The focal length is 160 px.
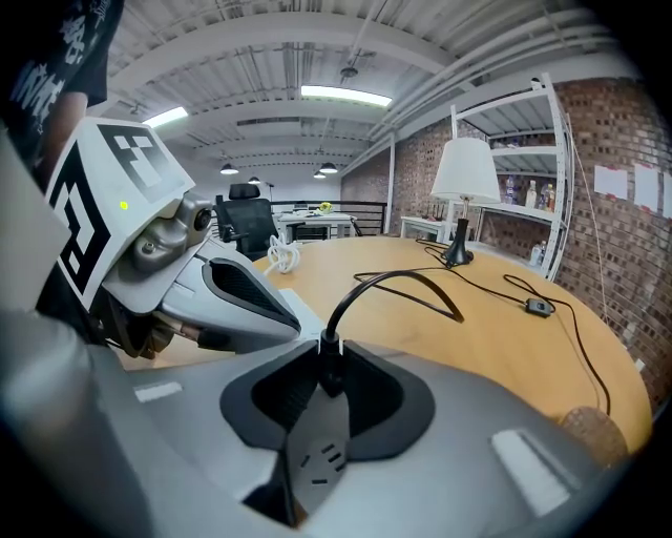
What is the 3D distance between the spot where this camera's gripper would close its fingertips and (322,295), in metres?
0.144

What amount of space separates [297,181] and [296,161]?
2.018 ft

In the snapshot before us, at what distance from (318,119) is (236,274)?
3.596 m

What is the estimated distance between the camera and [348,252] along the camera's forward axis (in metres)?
0.466

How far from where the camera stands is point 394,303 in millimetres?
231

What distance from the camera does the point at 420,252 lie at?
1.590 feet

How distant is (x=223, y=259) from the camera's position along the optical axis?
4.49 inches

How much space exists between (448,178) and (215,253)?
0.495m

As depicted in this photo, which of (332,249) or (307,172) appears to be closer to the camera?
(332,249)

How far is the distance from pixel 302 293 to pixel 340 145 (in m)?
4.307

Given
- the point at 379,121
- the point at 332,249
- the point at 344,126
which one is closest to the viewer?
the point at 332,249

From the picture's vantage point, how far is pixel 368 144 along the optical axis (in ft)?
11.069

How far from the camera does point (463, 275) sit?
0.322m

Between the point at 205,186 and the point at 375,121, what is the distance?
5.085 metres

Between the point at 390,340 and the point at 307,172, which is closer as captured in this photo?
the point at 390,340

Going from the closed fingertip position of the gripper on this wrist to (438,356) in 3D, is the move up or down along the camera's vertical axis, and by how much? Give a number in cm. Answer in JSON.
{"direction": "down", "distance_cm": 4.5}

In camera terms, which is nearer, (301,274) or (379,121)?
(301,274)

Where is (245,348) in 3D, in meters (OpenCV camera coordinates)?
(-0.063, 0.058, 0.093)

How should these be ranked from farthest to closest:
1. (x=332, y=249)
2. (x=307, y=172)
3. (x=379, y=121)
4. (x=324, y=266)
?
1. (x=307, y=172)
2. (x=379, y=121)
3. (x=332, y=249)
4. (x=324, y=266)

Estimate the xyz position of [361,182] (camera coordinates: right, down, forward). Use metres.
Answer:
(0.710, -2.303, 4.104)

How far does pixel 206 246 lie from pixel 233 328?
0.240 ft

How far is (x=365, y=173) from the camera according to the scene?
149.22 inches

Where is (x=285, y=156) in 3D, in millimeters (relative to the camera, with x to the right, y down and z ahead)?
(-1541, -3265, 4089)

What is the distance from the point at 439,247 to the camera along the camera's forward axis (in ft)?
1.846

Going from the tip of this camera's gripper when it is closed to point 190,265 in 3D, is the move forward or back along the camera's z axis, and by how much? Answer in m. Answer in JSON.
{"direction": "back", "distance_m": 0.022}

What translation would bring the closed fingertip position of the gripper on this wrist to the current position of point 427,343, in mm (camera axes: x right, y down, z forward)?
(112, 37, 49)

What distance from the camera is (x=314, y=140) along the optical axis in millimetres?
3225
